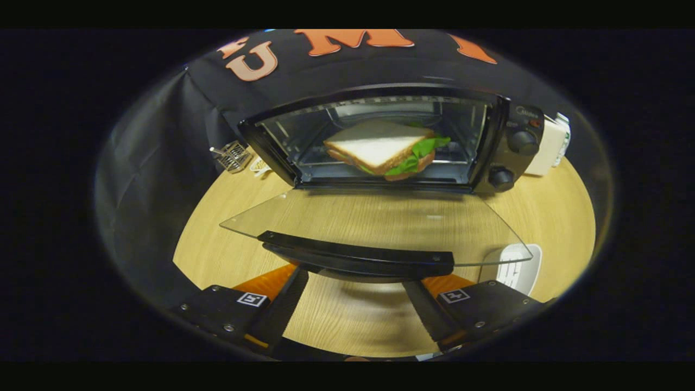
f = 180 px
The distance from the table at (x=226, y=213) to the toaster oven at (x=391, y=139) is 51cm.
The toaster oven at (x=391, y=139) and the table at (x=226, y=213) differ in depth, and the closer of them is the toaster oven.
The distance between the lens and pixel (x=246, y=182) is 52cm.
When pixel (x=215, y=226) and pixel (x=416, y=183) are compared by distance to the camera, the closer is pixel (x=416, y=183).
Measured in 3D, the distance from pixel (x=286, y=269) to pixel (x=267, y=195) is 35cm.
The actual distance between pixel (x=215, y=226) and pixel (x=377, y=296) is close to 51cm.
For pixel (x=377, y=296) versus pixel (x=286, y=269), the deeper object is pixel (x=377, y=296).
